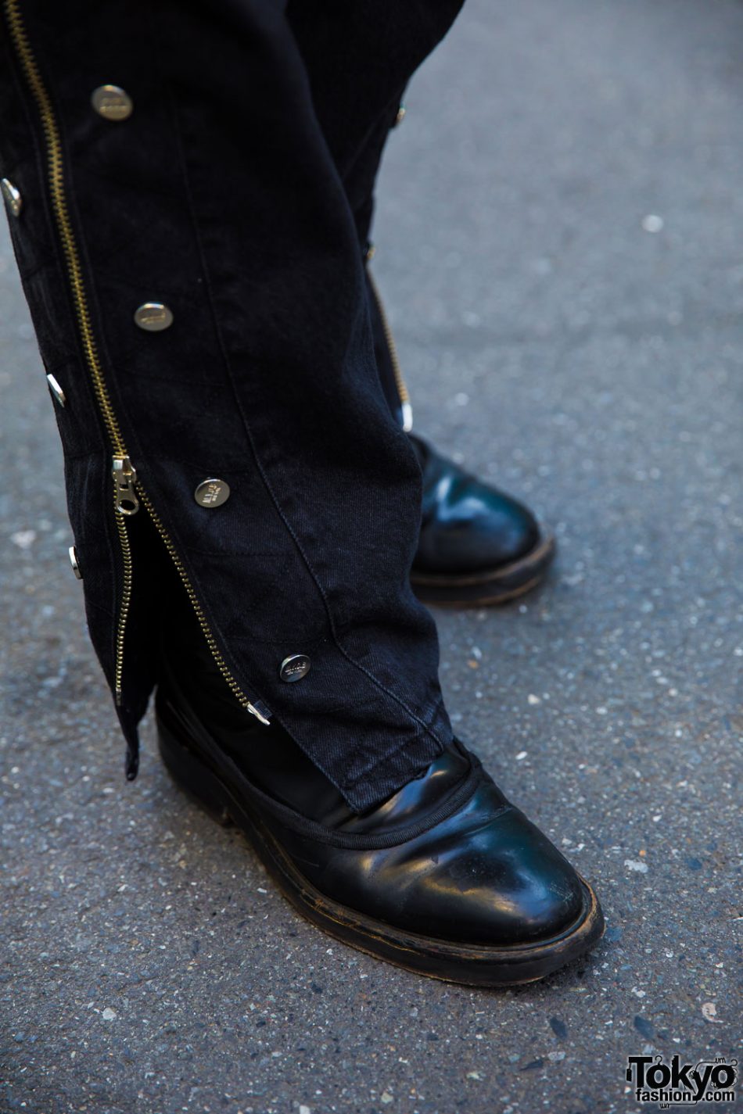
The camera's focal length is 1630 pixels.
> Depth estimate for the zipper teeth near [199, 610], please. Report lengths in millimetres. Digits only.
768
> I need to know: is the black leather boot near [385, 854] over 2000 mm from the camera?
No.
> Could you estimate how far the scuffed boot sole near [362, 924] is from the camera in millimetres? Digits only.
808
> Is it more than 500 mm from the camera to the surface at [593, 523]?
Yes.
